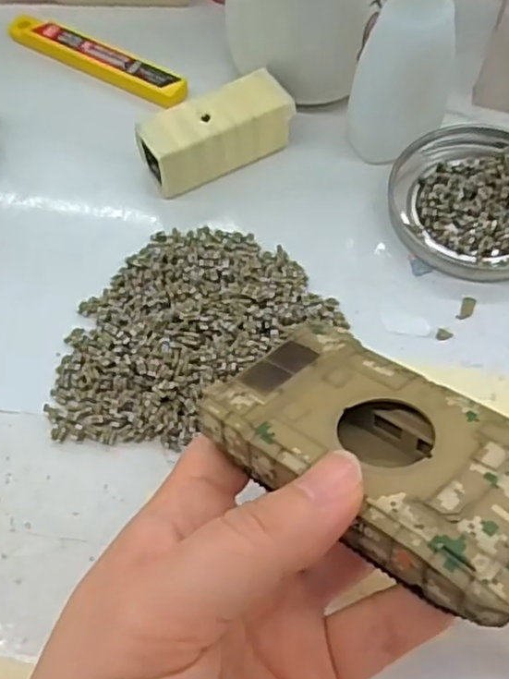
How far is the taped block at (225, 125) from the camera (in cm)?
29.4
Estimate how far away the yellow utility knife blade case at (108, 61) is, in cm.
32.8
